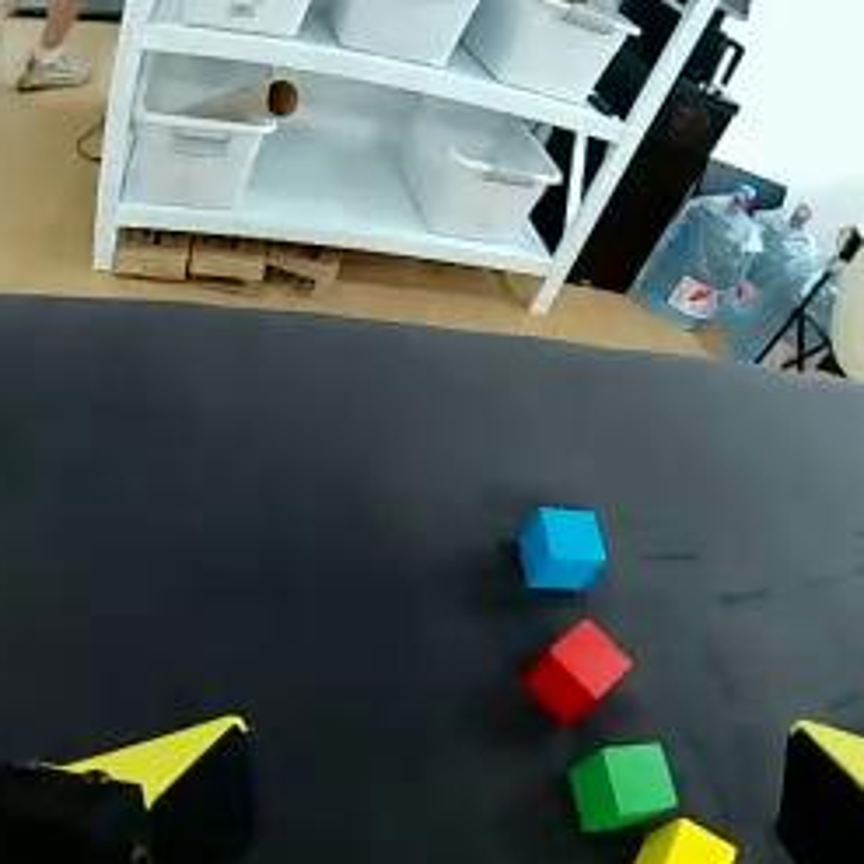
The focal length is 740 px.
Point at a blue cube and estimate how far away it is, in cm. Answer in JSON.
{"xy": [564, 543], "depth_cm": 35.0}
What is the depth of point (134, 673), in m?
0.249
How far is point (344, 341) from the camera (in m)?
0.428
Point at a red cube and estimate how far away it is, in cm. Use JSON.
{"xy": [578, 666], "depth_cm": 30.3}
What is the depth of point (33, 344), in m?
0.324
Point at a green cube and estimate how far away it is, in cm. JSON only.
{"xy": [617, 781], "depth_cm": 27.2}
